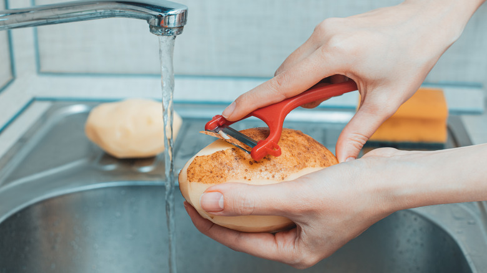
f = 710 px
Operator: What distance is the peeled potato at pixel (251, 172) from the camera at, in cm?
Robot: Its depth is about 46.8 centimetres.
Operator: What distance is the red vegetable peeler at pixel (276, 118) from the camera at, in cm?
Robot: Its depth is about 49.3 centimetres.
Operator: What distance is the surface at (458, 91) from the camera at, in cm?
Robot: Its depth is about 75.7 centimetres.
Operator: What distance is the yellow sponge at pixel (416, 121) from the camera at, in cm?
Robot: Its depth is about 66.2 centimetres.
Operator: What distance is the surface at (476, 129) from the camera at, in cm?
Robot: Its depth is about 70.9 centimetres.
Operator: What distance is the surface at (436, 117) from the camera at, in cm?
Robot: Its depth is about 65.5 centimetres.
